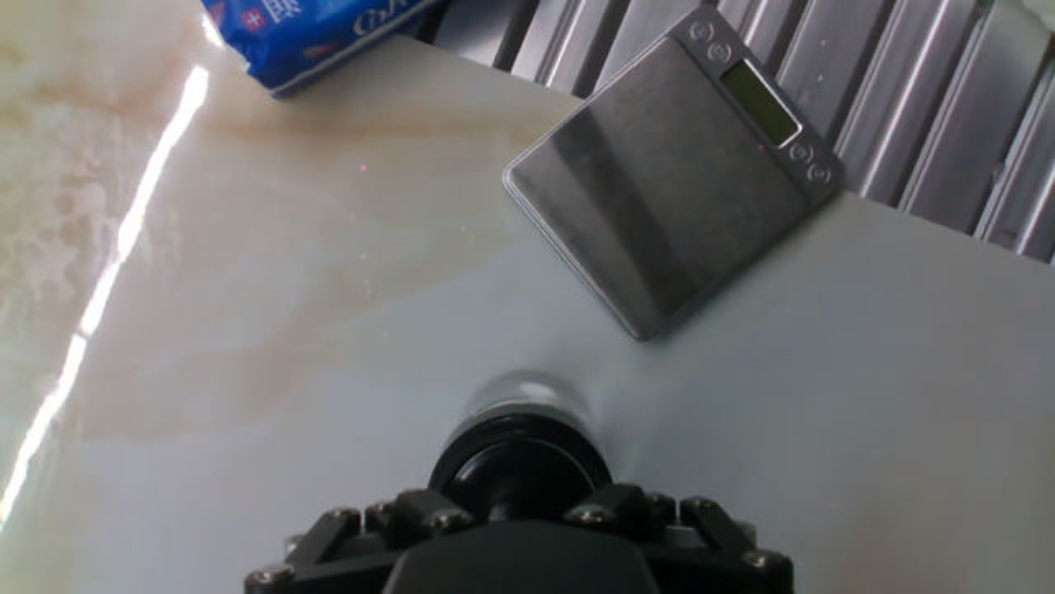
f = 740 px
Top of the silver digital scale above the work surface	1.6 centimetres
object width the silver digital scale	12.6 centimetres
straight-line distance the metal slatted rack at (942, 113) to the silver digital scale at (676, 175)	13.5 centimetres
